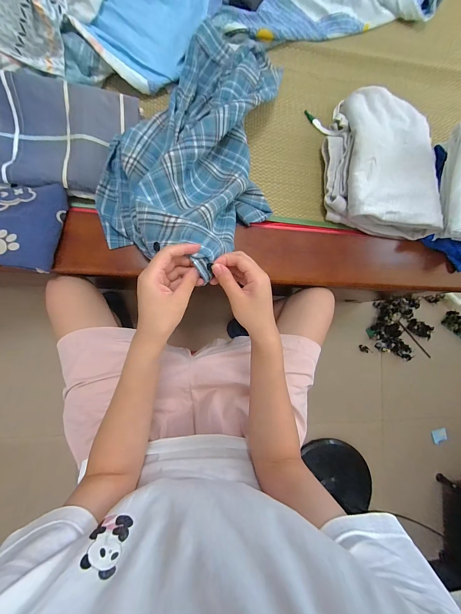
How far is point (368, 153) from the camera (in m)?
0.550
